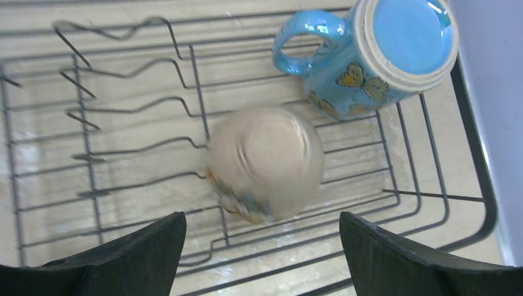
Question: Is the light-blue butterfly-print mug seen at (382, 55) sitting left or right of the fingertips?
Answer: Right.

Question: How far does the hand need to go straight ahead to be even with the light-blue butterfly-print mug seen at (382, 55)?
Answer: 9.1 centimeters.

